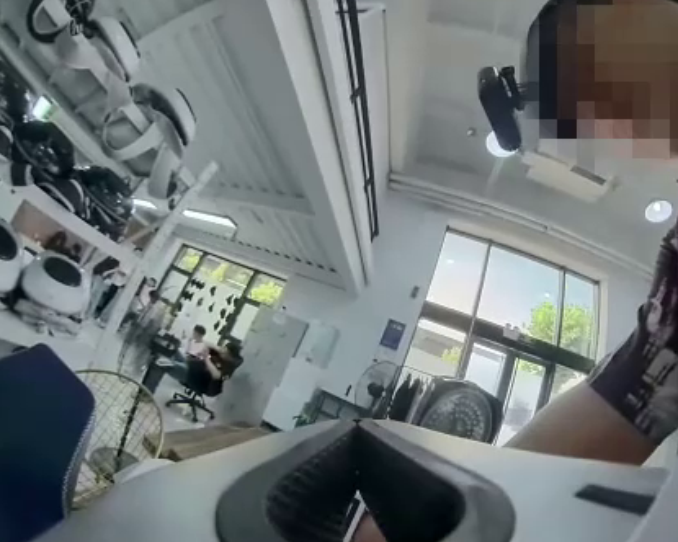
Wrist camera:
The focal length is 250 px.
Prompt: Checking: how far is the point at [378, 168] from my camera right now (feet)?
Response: Close to 13.7 ft.

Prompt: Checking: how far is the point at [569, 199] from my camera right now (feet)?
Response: Close to 12.3 ft.

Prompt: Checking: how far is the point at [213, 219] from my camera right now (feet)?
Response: Close to 11.2 ft.

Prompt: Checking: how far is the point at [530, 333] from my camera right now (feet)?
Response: Close to 12.0 ft.

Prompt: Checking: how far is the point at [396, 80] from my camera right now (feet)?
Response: Close to 10.8 ft.

